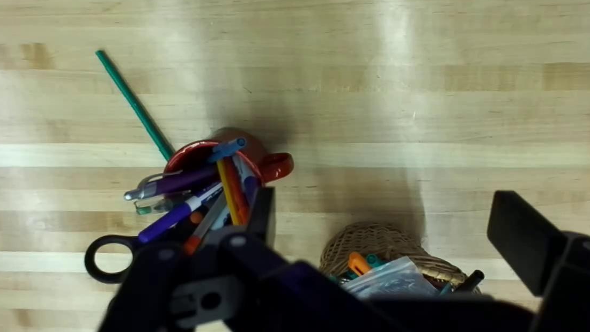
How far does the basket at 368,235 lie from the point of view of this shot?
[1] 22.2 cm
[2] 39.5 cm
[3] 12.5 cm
2
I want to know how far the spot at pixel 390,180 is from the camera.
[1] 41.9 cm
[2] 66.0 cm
1
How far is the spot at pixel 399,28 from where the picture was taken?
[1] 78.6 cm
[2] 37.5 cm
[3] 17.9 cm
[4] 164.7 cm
2
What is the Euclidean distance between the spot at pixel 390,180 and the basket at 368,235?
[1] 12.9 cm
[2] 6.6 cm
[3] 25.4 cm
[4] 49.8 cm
2
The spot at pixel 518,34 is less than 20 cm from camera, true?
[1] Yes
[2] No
2
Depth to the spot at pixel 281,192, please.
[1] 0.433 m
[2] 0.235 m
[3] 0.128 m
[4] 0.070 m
1
